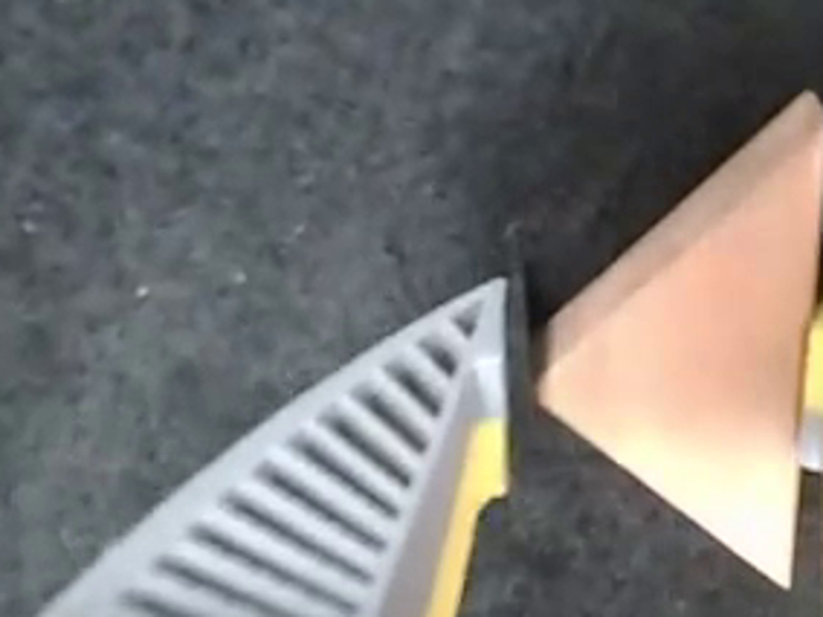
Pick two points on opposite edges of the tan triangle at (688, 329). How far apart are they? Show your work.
True size ≈ 2.1 cm
Opposite edges: (554, 317), (805, 341)
Size in pixels = √((805 − 554)² + (341 − 317)²) = 252 px
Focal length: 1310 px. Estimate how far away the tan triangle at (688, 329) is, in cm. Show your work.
Depth = focal length × true size / size in pixels = 1310 × 2.1 / 252 = 10.9 cm
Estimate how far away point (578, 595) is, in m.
0.124
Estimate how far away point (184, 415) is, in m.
0.114
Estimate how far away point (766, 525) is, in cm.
11.5
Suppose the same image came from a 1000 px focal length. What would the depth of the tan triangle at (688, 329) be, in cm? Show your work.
Depth = focal length × true size / size in pixels = 1000 × 2.1 / 252 = 8.3 cm
